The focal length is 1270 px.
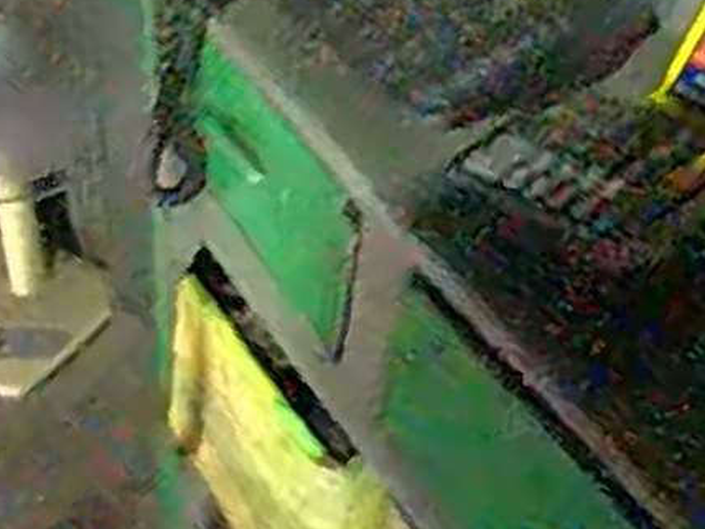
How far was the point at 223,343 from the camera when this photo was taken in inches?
38.41

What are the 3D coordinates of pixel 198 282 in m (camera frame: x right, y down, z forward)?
(-0.120, 0.014, 0.985)

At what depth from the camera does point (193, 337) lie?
1.000m

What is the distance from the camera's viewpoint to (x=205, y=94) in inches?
34.18

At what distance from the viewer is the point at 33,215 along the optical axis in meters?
1.924

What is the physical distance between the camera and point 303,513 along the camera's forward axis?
36.82 inches

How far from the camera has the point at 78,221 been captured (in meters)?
1.936

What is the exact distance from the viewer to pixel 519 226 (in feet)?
2.130

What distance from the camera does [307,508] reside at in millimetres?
934

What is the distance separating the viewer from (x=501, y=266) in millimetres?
627

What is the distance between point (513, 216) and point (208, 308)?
386 mm

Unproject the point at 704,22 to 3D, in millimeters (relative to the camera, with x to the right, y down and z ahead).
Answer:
(201, -139, 735)

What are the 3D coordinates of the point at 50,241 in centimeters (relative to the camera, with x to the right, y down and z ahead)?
(-48.5, -3.7, 201.2)

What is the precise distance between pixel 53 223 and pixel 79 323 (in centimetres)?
16.7
